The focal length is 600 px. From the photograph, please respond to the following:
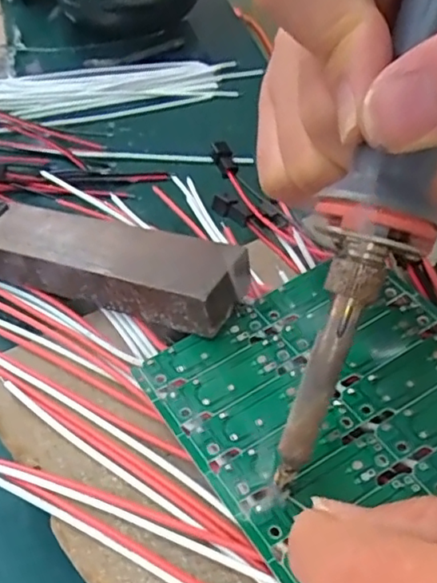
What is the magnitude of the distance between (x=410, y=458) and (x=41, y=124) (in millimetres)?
274

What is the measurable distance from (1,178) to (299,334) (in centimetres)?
18.9

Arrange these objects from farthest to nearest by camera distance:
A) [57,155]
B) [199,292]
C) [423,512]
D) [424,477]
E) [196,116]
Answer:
[196,116] → [57,155] → [199,292] → [424,477] → [423,512]

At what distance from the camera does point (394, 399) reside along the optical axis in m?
0.17

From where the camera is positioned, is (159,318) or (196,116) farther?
(196,116)

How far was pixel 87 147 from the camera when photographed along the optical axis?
1.081 ft

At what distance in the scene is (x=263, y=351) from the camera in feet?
0.61

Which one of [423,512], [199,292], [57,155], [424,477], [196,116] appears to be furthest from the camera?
[196,116]

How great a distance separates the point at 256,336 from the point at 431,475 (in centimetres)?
6.4

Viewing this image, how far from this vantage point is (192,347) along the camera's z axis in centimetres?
18.6

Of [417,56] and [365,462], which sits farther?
[365,462]

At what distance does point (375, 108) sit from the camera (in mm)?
129

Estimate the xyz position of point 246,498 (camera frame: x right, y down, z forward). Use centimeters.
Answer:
(0.8, 5.6, 15.5)

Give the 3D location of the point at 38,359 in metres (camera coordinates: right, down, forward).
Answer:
(-0.061, 0.023, 0.196)

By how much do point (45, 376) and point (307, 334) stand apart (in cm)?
8.6

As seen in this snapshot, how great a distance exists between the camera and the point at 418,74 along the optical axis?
0.13 metres

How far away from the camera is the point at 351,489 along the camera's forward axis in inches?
6.16

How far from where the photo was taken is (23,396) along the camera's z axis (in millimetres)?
182

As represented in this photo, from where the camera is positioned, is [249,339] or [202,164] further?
[202,164]

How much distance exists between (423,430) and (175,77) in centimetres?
28.9

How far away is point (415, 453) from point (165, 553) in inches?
2.87

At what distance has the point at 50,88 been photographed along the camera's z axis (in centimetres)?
36.9

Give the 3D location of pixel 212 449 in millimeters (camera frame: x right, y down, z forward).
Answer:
(-2, 45, 164)
